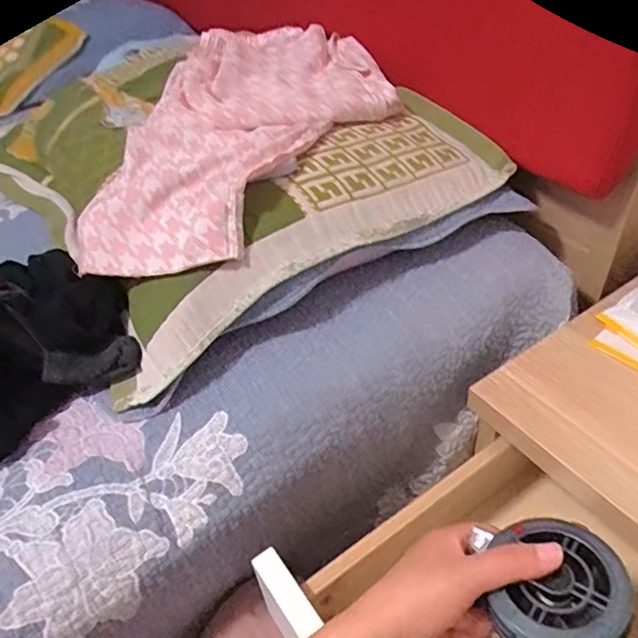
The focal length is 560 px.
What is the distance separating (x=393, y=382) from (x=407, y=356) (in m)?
0.03

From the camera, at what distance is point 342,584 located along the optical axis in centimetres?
41.9

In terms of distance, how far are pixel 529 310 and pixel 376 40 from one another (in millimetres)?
395

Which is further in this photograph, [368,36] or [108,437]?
[368,36]

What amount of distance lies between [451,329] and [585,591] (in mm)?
236

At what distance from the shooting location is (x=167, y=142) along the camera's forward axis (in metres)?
0.58

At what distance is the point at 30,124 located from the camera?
0.80m

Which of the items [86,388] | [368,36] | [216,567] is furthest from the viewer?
[368,36]

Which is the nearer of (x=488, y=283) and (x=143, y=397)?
(x=143, y=397)

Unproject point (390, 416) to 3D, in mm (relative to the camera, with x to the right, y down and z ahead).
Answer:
(62, 85, 484)

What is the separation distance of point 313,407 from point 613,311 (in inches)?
11.57

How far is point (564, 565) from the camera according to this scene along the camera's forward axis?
327mm

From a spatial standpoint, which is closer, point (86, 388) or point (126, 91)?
point (86, 388)

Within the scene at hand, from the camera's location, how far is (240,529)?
1.409 ft

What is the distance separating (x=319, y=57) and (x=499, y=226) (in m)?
0.30

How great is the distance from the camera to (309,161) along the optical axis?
0.53m

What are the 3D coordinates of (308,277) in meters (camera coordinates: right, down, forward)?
(-0.009, -0.037, 0.491)

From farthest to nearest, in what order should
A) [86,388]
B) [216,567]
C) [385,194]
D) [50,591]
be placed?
[385,194]
[86,388]
[216,567]
[50,591]

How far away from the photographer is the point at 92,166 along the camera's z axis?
700 millimetres

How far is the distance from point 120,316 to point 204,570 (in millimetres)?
230

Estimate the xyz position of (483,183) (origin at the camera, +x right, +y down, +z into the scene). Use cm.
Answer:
(16.5, -13.5, 55.7)

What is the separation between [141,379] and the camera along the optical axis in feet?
1.56

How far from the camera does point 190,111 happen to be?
24.19 inches
